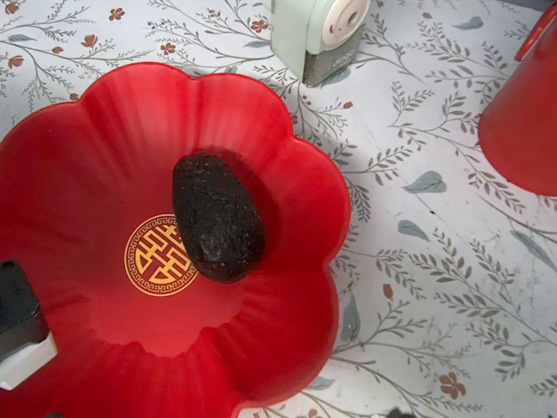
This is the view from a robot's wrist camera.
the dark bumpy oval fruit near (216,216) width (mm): 50
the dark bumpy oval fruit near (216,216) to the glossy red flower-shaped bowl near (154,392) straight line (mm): 108
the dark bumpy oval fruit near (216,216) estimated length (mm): 85
